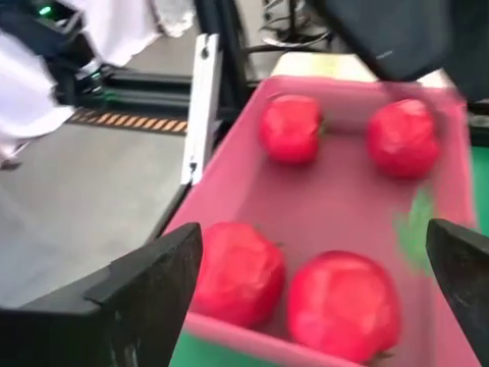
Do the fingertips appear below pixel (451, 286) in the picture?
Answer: no
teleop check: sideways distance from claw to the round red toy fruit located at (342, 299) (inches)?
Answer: right by 1.0 in
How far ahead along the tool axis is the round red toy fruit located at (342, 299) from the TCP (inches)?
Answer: 2.2 in
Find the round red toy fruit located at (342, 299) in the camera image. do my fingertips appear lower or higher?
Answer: higher
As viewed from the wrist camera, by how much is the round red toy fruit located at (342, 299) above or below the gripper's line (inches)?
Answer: down by 2.8 in
